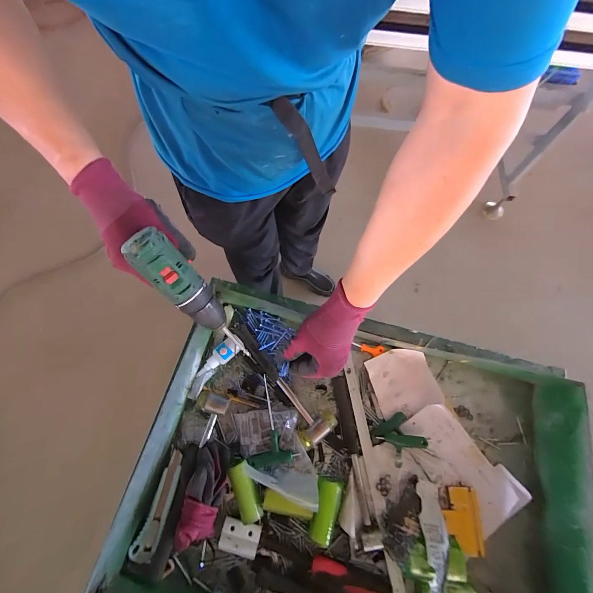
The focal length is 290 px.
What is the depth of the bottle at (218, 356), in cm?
56.5
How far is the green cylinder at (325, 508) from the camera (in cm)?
47.9
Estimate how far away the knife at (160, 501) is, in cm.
48.0
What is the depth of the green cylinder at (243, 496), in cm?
48.4
